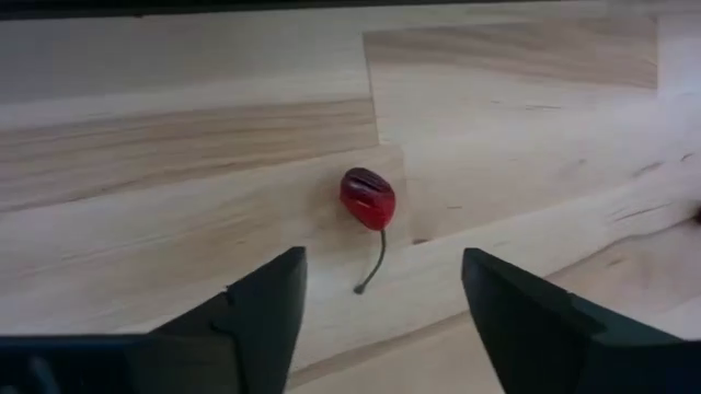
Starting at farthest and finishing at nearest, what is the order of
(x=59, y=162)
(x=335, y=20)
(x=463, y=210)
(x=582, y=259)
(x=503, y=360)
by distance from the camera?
(x=582, y=259) → (x=463, y=210) → (x=335, y=20) → (x=59, y=162) → (x=503, y=360)

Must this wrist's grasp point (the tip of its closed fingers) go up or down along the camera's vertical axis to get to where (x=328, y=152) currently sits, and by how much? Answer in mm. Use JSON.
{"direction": "up", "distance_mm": 37}

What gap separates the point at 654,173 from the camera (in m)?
0.20

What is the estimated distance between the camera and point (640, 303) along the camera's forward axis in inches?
8.29

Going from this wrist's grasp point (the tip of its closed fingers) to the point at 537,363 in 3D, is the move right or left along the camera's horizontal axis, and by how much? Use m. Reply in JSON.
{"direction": "right", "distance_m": 0.027}

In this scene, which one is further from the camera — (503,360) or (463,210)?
(463,210)

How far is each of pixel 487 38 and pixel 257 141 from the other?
11.0 cm

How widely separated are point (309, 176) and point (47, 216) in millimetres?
83

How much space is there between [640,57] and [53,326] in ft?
0.94

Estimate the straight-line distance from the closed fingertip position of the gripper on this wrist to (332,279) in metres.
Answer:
0.04

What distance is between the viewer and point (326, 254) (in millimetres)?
140

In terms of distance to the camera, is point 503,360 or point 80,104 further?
point 80,104

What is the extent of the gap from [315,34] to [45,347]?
123 millimetres

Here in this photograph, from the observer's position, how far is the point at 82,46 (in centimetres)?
10.7

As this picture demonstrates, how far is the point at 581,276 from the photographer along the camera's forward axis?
0.625 ft

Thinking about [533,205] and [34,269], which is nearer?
[34,269]

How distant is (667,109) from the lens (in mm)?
201

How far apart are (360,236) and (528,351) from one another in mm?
80

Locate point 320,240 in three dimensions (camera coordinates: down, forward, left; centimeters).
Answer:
(1.5, 13.9, 1.3)

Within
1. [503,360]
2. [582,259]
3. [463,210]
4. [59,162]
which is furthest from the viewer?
[582,259]

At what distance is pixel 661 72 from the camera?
195 millimetres

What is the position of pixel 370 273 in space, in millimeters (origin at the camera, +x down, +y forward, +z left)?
(30, 147, -7)

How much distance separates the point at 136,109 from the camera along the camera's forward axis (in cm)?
11.3

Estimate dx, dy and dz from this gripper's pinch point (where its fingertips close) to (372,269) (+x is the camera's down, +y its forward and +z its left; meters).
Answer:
(0.010, 0.038, 0.002)

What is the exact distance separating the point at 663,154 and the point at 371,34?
18.9 cm

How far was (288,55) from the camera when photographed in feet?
0.42

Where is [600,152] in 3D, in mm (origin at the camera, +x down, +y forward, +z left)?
(-26, 186, -131)
